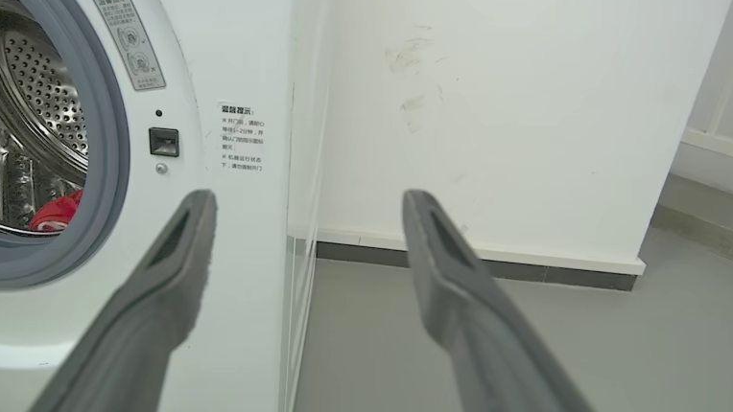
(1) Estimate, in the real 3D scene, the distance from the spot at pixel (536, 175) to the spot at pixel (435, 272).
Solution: 94.4 centimeters.
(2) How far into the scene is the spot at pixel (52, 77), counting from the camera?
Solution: 70.0 centimeters.
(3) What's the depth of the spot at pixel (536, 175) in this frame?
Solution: 97.8 centimeters.
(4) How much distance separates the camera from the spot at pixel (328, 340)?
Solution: 86.1 centimeters.
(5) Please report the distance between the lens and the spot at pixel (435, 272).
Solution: 9.3 centimeters.
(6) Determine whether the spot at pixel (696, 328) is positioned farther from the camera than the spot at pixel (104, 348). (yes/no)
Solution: Yes.
